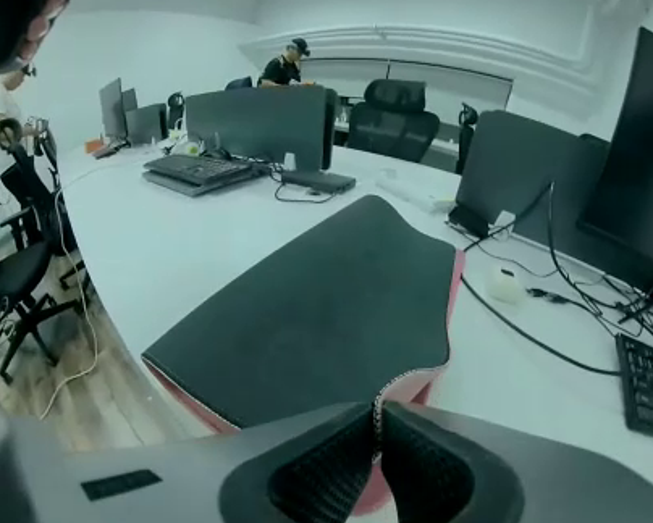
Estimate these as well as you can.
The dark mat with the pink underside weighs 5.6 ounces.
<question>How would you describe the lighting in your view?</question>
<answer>Bright, with a cool greenish tint.</answer>
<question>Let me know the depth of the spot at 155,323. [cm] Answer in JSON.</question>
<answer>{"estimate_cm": 24.5}</answer>
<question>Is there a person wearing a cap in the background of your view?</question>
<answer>Yes, a person in a dark cap is at the back of the room.</answer>
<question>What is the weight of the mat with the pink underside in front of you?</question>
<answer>The mat weighs 5.6 ounces.</answer>
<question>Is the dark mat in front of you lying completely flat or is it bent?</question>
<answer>The mat is bent, with its near edge pinched up at your gripper.</answer>
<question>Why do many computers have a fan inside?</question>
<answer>The fan moves air through the computer to keep its parts from overheating.</answer>
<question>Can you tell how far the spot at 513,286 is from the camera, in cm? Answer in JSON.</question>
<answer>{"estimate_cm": 26.3}</answer>
